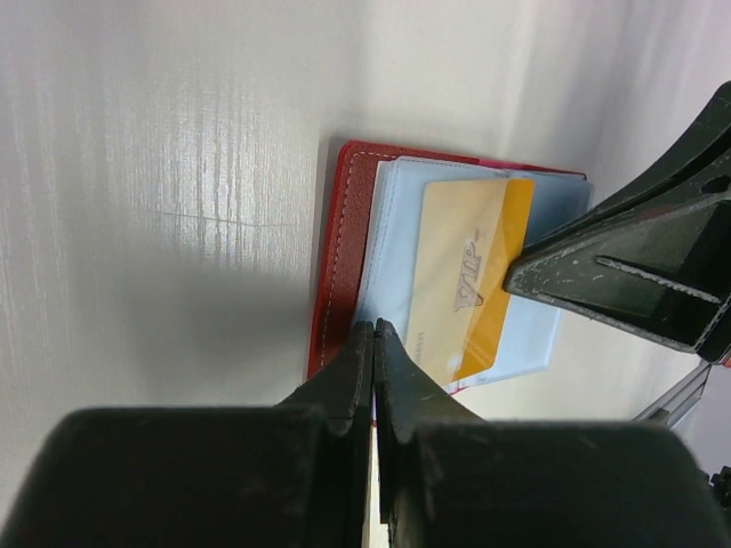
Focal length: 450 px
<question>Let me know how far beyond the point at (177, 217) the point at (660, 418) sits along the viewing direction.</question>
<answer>~39.5 centimetres</answer>
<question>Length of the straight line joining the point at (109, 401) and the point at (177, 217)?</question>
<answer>~4.7 centimetres</answer>
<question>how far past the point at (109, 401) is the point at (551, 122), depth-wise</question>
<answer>~9.1 centimetres</answer>
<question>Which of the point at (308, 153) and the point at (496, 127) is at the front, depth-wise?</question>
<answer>the point at (308, 153)</answer>
